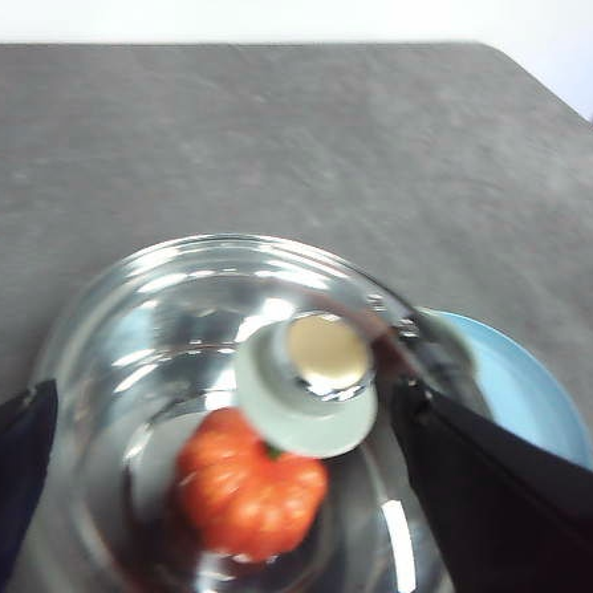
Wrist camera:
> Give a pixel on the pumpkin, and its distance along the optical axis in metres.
[244, 494], 0.295m
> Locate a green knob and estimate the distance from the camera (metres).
[311, 381], 0.250m
